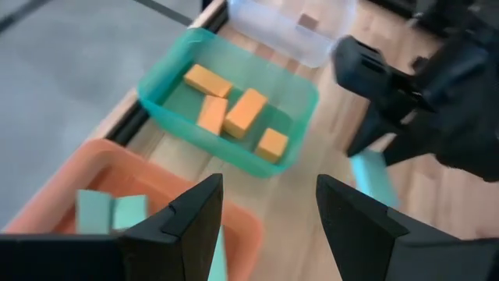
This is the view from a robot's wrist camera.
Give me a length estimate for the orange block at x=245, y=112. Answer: 6.7cm
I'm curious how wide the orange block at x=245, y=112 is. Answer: 3.2cm
